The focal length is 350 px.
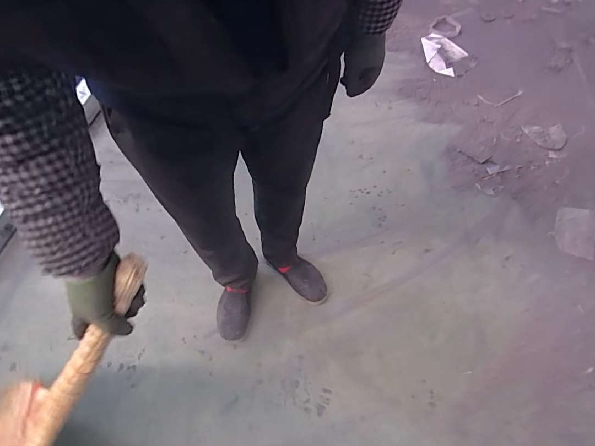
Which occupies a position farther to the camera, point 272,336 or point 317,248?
point 317,248

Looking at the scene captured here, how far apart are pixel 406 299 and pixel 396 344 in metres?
0.145

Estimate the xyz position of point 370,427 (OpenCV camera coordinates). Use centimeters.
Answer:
(19.8, 54.5, 91.4)

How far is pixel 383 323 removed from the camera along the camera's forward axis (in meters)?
1.030

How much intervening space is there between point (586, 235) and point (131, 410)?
4.937 feet

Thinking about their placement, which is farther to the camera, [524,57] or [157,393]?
[524,57]

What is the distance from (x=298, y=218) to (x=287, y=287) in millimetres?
255

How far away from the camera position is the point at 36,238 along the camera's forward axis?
42.0cm

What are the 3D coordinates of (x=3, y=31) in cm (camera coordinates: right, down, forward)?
(-17.3, -11.3, 21.8)

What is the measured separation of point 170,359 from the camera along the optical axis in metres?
1.018

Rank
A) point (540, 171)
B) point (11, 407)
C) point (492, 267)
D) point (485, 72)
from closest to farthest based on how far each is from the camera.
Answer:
point (11, 407), point (492, 267), point (540, 171), point (485, 72)

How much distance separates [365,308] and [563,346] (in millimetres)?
585

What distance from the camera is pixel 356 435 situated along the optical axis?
2.987 ft

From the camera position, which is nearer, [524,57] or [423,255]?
[423,255]

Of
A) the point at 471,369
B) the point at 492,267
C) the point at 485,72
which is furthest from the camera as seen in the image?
the point at 485,72

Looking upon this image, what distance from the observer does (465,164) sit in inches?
51.06

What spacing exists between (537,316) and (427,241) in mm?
395

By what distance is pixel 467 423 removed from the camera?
889mm

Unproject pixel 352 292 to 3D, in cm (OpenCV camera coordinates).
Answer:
(17.7, 22.1, 108.9)

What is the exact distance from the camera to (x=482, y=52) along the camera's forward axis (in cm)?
158.5

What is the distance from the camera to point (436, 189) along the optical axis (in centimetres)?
125.9

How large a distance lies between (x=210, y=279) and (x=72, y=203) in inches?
30.19

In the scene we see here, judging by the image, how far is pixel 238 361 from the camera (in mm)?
1020
